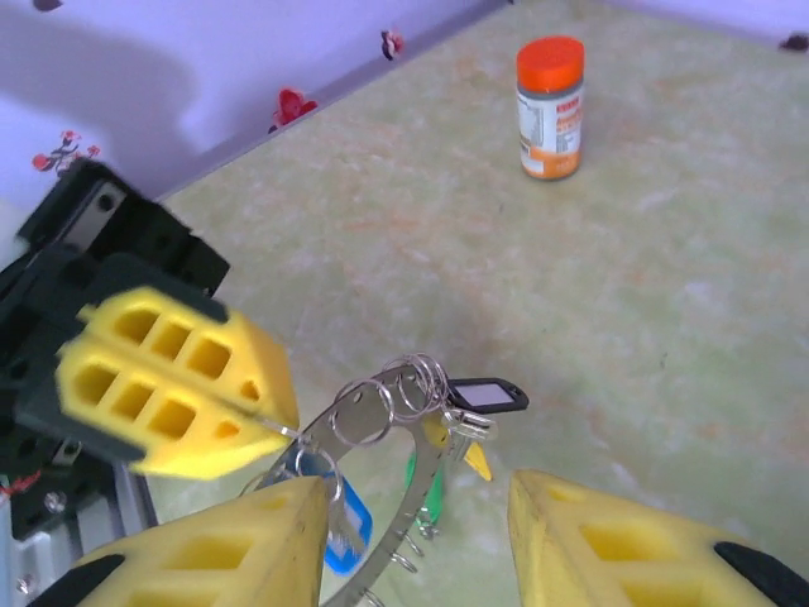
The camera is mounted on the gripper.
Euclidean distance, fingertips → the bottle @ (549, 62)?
about 37.2 cm
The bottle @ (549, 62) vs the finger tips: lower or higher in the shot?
higher
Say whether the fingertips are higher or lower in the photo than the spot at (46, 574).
higher
